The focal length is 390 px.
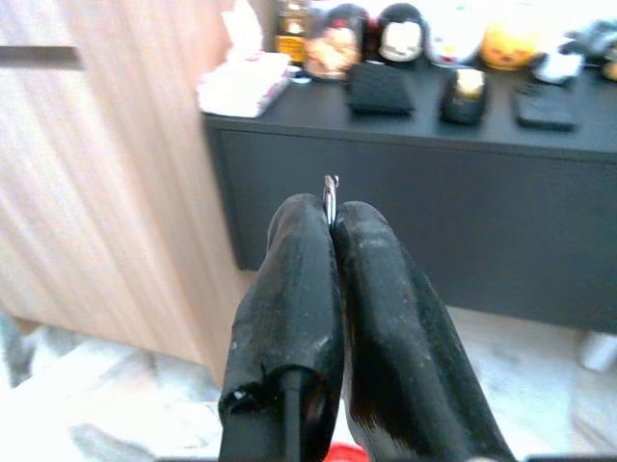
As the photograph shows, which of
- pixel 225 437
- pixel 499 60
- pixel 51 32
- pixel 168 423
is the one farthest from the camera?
pixel 168 423

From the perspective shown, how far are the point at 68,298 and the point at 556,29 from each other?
3.717 feet

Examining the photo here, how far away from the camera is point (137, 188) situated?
20.98 inches

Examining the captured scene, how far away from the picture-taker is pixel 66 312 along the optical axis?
857 mm

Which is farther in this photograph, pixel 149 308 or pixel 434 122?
pixel 149 308

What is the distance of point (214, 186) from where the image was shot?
0.707 meters

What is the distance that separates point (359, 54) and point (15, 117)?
1.868 ft

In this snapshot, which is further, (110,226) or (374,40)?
(374,40)

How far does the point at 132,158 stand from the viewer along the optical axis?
1.674 feet

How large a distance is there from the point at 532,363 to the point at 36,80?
1.062m

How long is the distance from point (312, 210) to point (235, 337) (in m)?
0.030

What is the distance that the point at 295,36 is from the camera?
79.3 centimetres

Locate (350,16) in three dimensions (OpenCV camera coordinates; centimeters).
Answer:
(8.0, -39.5, 73.1)

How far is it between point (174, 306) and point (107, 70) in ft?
1.341

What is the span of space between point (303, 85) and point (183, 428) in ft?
2.405

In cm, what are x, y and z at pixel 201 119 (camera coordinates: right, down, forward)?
(-17.4, -17.5, 63.9)

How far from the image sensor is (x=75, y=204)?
59.4 cm

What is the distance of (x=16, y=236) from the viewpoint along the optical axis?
0.710 m

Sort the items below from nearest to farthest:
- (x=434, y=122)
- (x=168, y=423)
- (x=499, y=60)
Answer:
1. (x=434, y=122)
2. (x=499, y=60)
3. (x=168, y=423)

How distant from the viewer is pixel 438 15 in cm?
74.2

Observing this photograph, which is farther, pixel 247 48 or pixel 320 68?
pixel 320 68

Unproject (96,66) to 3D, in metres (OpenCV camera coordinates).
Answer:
(-0.238, -0.181, 0.440)

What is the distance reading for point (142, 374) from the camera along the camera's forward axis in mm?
912
